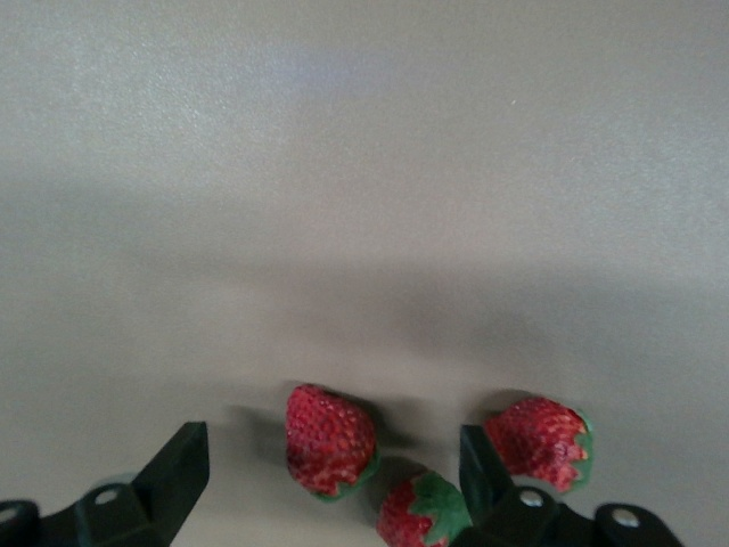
- I want to know how far the red strawberry at 540,438 is from the camera. In millimeters, please.
- 145 millimetres
- sideways offset the red strawberry at 540,438 vs gripper
In millimeters, please.
- 68 millimetres to the right
